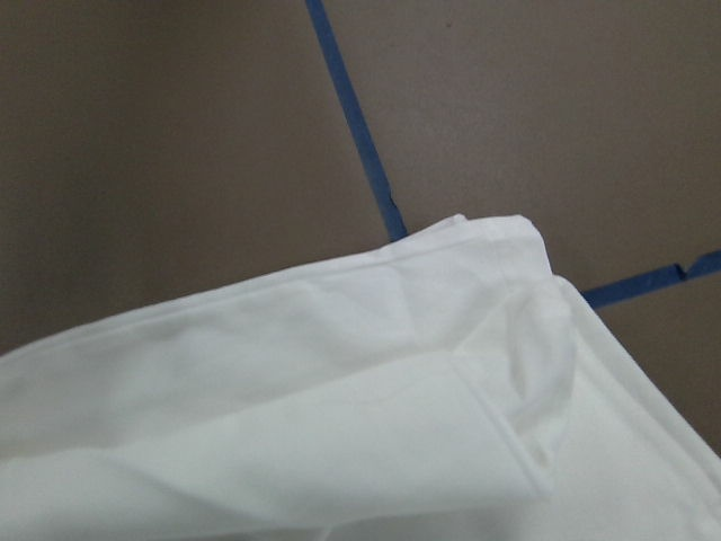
What's the range from the camera to the point at (677, 348)? Measure in mm.
About 244 millimeters
When you look at this picture and think about how far things are from the camera, which would you say is nearer, the point at (427, 77) or the point at (286, 400)?
The point at (286, 400)
what depth is the point at (416, 302) at
Measure in mm.
About 249 millimeters
please estimate depth for the point at (41, 366)
Measure in mm.
About 241 millimeters
What distance is there between the point at (635, 73) and the point at (478, 44)? Measure in mm.
About 91 millimeters
So is the point at (635, 73) further from the camera than 200 millimeters, would you say? Yes or no?
Yes
